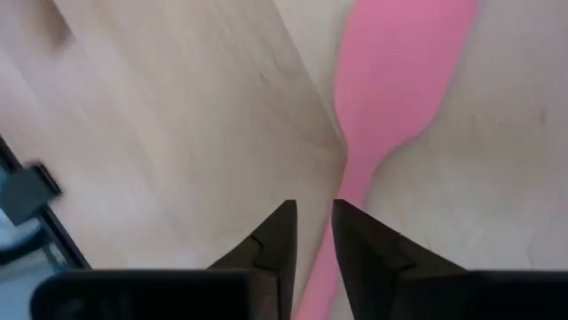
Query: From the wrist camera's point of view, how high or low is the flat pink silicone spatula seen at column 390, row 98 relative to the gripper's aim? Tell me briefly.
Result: 0.040 metres up in the tool frame.
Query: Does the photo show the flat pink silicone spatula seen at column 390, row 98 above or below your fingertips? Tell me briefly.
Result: In the photo, the flat pink silicone spatula seen at column 390, row 98 is above the fingertips.
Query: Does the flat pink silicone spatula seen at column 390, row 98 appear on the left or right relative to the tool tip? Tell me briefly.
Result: Right, no doubt.
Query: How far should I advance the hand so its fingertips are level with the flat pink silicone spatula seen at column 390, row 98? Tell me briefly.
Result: Something like 0.013 metres.
